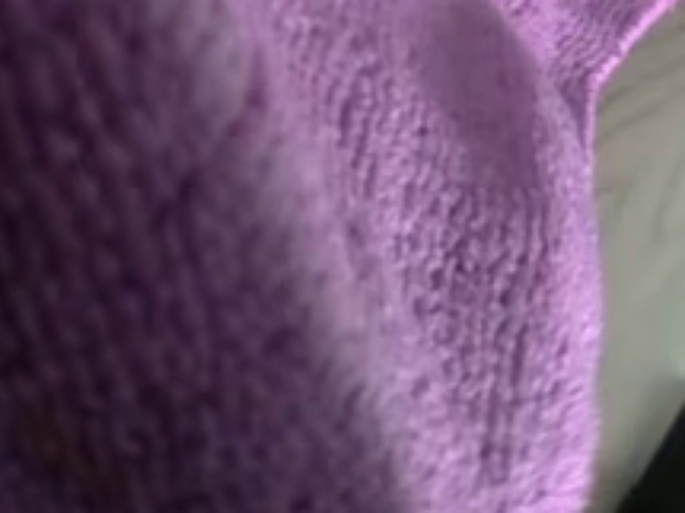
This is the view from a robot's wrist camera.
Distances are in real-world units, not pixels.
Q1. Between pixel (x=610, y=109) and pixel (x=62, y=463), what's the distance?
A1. about 19.8 cm

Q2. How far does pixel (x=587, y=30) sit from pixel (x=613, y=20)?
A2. about 0.9 cm

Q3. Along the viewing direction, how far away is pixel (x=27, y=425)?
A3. about 5.8 cm

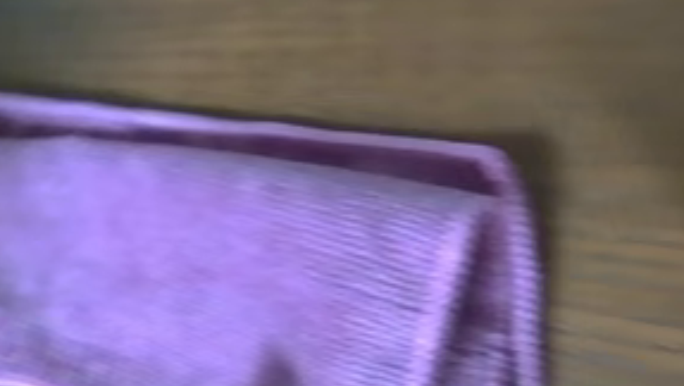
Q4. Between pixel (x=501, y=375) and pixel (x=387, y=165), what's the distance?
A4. about 6.8 cm

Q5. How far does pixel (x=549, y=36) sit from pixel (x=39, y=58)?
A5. about 18.7 cm

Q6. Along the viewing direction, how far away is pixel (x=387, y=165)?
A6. about 22.3 cm

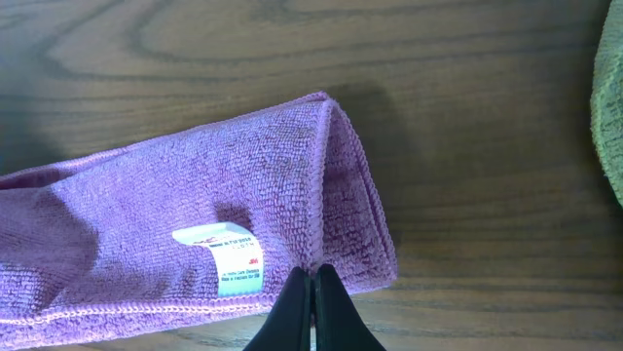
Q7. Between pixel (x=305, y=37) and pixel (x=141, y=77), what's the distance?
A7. about 11.4 cm

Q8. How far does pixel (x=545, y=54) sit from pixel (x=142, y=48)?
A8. about 23.8 cm

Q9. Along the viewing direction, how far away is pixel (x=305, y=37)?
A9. about 18.2 cm

